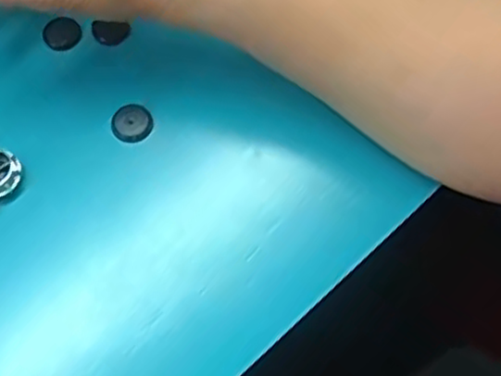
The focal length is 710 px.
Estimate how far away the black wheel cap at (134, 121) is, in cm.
36.6
